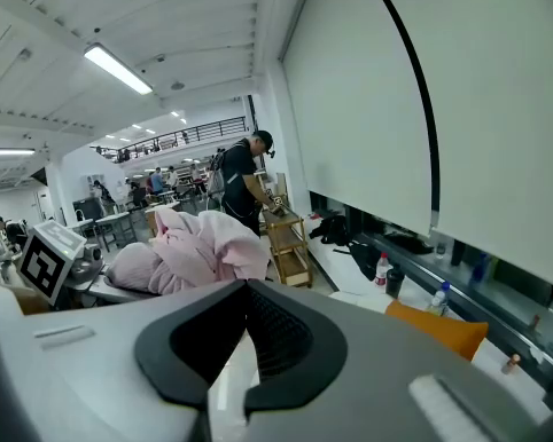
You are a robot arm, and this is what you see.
Query: Depth reading at the pink cloth at (188, 257), in m? Round it.
Result: 0.2 m.
Query: How far is the point at (140, 80) from where the picture was taken, in m? Round it.
Result: 1.3 m.
Query: please estimate depth for the point at (288, 155)
I need it in m. Round it.
Result: 2.2 m.
